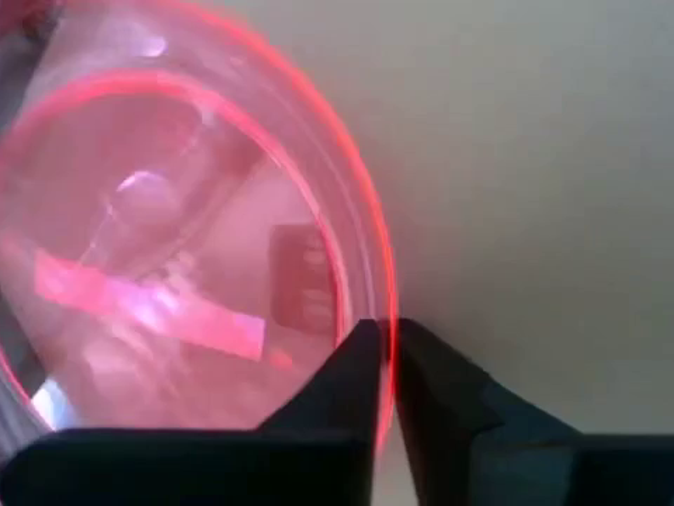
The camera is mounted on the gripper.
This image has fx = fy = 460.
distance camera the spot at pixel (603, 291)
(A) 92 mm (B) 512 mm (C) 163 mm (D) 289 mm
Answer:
A
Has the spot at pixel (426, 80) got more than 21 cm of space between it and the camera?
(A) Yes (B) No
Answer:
B
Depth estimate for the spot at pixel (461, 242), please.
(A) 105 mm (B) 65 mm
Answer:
A
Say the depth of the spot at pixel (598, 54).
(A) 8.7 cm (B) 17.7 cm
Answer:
A
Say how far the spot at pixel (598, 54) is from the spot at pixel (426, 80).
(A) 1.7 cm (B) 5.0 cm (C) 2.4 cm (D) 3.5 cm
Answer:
D
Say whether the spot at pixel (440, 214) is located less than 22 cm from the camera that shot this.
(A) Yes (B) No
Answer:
A
